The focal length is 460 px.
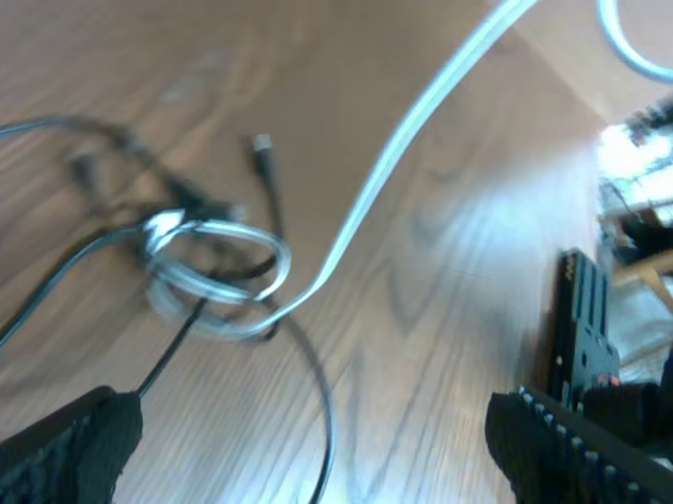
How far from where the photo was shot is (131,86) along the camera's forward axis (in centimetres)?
32.9

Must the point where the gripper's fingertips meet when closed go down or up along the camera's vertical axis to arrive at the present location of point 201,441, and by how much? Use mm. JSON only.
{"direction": "down", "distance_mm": 80}

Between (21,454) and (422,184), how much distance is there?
1.431 feet

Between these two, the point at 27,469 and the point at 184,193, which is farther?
the point at 184,193

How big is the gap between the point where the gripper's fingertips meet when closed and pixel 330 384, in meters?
0.241

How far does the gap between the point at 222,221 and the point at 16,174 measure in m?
0.130

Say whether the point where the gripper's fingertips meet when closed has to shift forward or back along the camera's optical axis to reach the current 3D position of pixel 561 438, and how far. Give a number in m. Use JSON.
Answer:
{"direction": "back", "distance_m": 0.017}

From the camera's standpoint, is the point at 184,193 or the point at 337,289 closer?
the point at 184,193

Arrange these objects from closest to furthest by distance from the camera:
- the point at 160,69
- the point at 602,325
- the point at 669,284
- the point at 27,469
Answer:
the point at 27,469, the point at 160,69, the point at 602,325, the point at 669,284

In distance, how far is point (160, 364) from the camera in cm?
27.2

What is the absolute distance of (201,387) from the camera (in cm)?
28.0

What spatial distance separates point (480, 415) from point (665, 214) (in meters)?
1.783

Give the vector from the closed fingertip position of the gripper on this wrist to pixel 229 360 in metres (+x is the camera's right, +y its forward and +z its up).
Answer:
(-0.065, 0.200, -0.037)

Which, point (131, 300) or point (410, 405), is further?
point (410, 405)

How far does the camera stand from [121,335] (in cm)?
26.5

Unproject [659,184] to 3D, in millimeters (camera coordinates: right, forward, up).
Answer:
(1751, 2526, 369)

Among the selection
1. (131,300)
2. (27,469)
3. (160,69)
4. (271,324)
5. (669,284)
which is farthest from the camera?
(669,284)

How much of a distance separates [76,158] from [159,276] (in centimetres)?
9.4

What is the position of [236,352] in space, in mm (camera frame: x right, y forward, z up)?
(-67, 300, -67)

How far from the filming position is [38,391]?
23.3cm

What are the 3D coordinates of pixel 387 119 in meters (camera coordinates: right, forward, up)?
(0.053, 0.476, 0.138)

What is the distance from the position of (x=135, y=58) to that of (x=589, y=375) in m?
0.494

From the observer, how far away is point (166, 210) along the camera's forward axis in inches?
12.14

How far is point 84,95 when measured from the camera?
0.307m

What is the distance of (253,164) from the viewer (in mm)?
363

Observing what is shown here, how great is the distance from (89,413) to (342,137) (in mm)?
378

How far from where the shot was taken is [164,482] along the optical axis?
0.821ft
